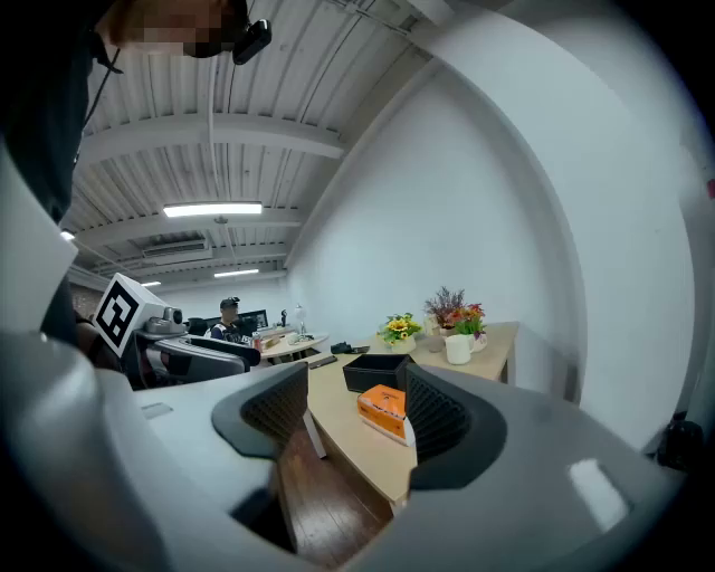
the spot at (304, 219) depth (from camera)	294.2 cm
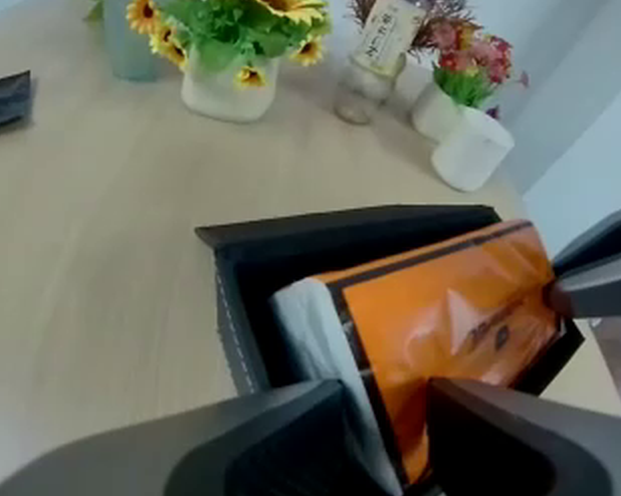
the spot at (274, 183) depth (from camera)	29.8 cm
